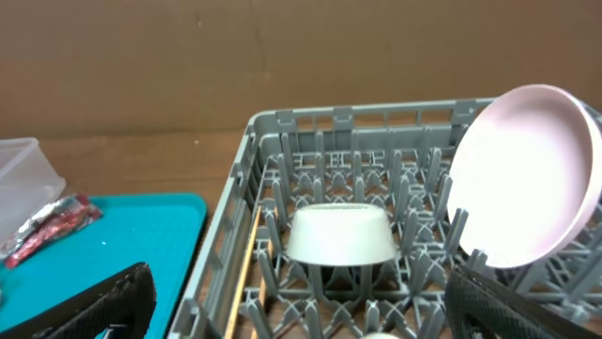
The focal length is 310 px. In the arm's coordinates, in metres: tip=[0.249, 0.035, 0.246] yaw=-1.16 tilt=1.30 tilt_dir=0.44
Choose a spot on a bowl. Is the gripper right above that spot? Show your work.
Bowl: at (525, 170)
Where the gripper would land: below the image
Error right in the image ≈ 0.221 m
Error up in the image ≈ 0.193 m
Image right, in the arm's axes = (cos(yaw), sin(yaw)) = (cos(-1.16), sin(-1.16)) = (0.399, -0.917)
Image up, in the arm's axes = (-sin(yaw), cos(yaw)) = (0.917, 0.399)
Move = error right × image right + error up × image up = 0.221 × (0.399, -0.917) + 0.193 × (0.917, 0.399) = (0.265, -0.126) m
Goal = tip + move = (0.249, 0.035) + (0.265, -0.126) = (0.514, -0.091) m
Length of the move = √(0.265² + (-0.126)²) = 0.293 m
Lined up (within 0.02 m)? 0.293 ≥ 0.02, so no
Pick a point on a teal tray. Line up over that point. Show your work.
Teal tray: at (147, 230)
Where the gripper would land: below the image
Error right in the image ≈ -0.266 m
Error up in the image ≈ 0.246 m
Image right, in the arm's axes = (cos(yaw), sin(yaw)) = (cos(-1.16), sin(-1.16)) = (0.399, -0.917)
Image up, in the arm's axes = (-sin(yaw), cos(yaw)) = (0.917, 0.399)
Move = error right × image right + error up × image up = -0.266 × (0.399, -0.917) + 0.246 × (0.917, 0.399) = (0.119, 0.342) m
Goal = tip + move = (0.249, 0.035) + (0.119, 0.342) = (0.368, 0.377) m
Length of the move = √(0.119² + 0.342²) = 0.362 m
Lined up already (within 0.02 m)? 0.362 ≥ 0.02, so no
